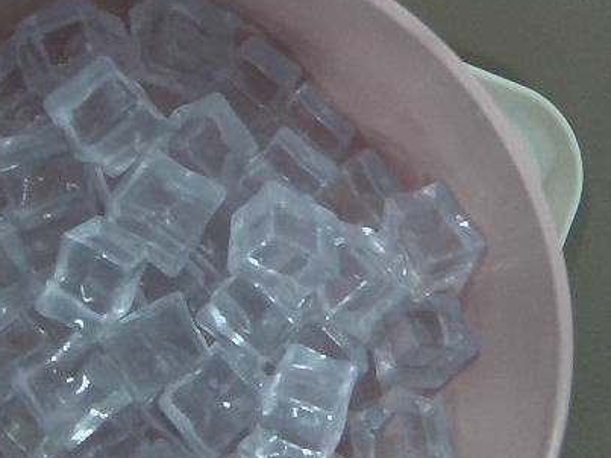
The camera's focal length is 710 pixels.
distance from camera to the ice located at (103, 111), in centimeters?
18.8 cm
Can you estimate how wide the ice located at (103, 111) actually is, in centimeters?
2.3 cm
